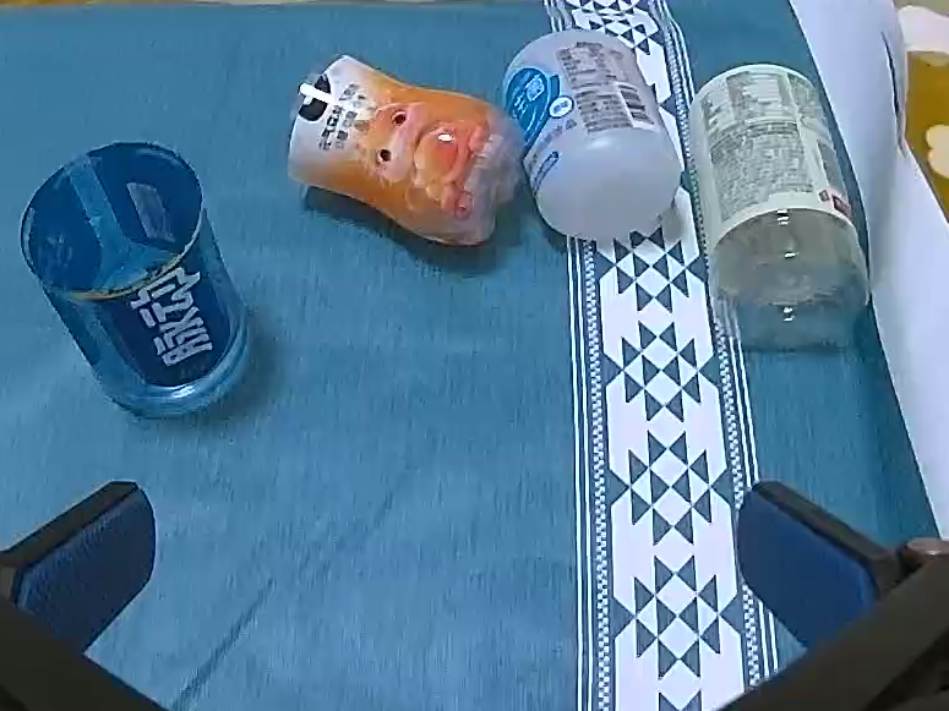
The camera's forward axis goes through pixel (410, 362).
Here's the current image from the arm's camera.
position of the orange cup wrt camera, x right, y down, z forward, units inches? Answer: (-0.5, -1.8, 13.8)
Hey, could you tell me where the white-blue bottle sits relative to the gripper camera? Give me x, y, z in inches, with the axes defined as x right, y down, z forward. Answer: (2.3, -2.1, 13.8)
